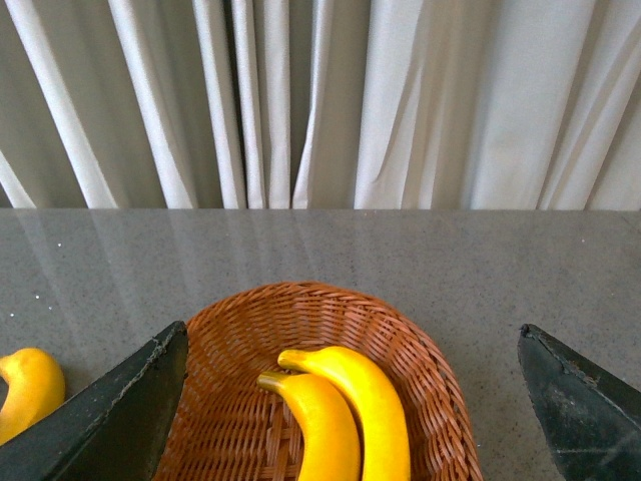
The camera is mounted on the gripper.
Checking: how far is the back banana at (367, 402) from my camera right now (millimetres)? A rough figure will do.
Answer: 290 mm
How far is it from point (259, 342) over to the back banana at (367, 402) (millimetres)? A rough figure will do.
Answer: 124 mm
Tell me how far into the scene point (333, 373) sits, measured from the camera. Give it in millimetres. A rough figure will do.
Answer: 318 mm
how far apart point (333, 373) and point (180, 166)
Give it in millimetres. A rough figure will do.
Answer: 429 mm
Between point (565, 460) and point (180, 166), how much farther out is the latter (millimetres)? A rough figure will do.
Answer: 525 mm
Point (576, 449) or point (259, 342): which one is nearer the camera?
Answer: point (576, 449)
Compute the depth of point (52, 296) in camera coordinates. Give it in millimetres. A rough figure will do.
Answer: 470 mm
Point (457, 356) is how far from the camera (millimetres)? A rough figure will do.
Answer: 388 mm
